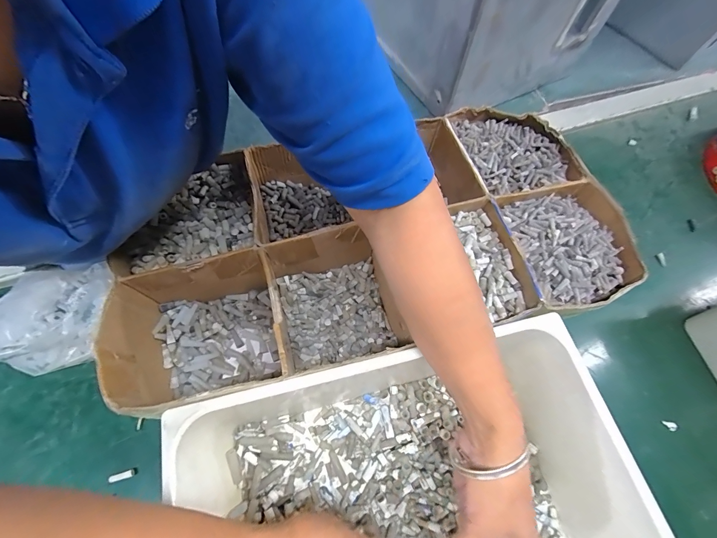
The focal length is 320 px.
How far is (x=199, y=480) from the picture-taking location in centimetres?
26.6

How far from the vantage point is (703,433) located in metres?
0.364

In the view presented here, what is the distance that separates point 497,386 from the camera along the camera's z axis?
0.771 ft

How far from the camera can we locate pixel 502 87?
0.528 meters

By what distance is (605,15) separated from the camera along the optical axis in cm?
52.2

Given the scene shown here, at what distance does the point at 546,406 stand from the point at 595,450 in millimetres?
52

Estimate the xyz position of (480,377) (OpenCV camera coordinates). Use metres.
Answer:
(0.091, 0.081, 0.238)

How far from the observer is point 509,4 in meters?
0.403

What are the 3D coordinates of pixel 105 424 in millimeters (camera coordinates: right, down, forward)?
(-281, 173, 356)

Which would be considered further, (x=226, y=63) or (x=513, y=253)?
(x=513, y=253)

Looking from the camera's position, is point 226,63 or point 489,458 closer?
point 226,63

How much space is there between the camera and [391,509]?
0.325 m

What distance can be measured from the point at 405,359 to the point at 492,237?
16.8 centimetres

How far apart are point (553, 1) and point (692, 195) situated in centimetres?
35.4

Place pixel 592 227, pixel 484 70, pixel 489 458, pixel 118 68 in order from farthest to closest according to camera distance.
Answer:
1. pixel 484 70
2. pixel 592 227
3. pixel 489 458
4. pixel 118 68

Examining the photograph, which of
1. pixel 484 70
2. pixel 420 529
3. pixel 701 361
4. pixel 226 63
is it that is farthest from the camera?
pixel 484 70

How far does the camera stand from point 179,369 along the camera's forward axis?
0.351 m

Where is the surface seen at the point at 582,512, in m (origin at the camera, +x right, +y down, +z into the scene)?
(0.210, 0.229, 0.300)

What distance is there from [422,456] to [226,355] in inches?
9.62

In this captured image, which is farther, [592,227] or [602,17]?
[602,17]

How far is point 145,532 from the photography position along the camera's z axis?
18.9cm

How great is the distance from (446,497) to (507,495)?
0.373ft

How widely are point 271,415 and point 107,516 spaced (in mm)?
172
